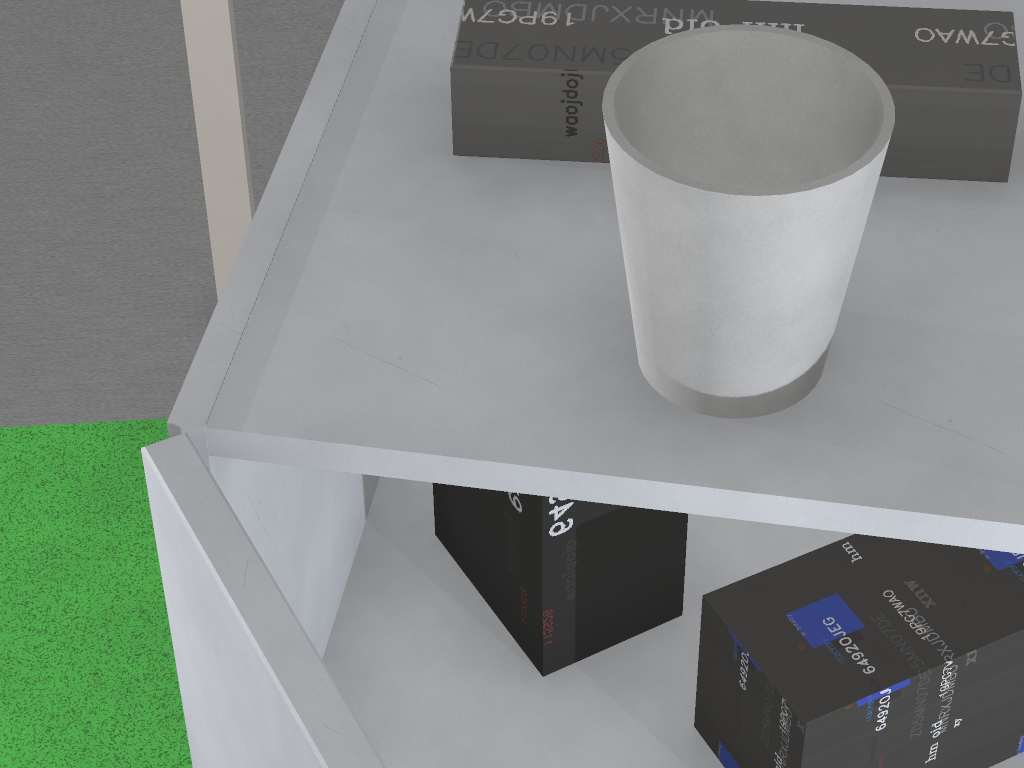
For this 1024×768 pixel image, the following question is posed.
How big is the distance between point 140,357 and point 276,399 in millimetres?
2012

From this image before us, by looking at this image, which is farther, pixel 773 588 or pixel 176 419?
pixel 773 588

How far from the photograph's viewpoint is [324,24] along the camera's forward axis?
3.155 m

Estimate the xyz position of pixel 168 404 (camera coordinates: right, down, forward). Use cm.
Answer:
(-38.1, 2.3, 260.3)

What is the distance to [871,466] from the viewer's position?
25.91 inches

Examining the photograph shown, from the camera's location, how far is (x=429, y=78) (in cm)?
80.0

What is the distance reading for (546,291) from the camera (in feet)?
2.349

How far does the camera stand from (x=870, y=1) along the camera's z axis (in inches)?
32.74

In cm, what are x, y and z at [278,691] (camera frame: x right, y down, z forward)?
(-6.0, 7.9, 60.2)

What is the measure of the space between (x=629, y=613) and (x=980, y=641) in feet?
0.464

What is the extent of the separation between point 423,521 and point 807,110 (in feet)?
1.020

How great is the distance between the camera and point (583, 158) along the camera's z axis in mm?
762

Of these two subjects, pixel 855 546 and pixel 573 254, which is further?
pixel 855 546

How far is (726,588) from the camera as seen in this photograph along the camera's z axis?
79.8cm

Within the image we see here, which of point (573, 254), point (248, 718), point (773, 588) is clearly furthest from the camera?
point (773, 588)

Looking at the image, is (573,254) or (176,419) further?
(573,254)

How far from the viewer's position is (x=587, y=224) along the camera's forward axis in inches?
29.13

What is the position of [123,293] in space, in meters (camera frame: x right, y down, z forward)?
(-0.454, -0.106, 2.745)

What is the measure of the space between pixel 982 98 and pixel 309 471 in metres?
0.261

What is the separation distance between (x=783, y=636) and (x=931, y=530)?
14.3 centimetres

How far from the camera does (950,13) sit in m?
0.761

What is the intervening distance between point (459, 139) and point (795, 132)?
13.3 centimetres

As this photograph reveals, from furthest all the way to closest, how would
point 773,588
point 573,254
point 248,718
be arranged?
1. point 773,588
2. point 573,254
3. point 248,718
